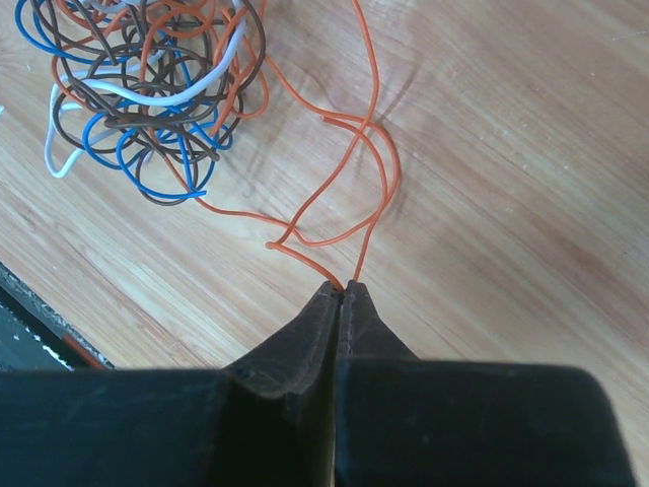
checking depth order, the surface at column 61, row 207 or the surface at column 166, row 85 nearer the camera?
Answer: the surface at column 166, row 85
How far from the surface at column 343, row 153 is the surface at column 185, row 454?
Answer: ~16.0 cm
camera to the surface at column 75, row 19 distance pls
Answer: ~20.8 cm
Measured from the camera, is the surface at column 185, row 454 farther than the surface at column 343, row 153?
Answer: no
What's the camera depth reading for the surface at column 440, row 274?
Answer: ~18.1 cm
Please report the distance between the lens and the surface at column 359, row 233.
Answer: ~19.2 cm
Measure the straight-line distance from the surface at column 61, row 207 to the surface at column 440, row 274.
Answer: ~23.9 cm
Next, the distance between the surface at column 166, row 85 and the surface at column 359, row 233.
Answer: ~10.2 cm
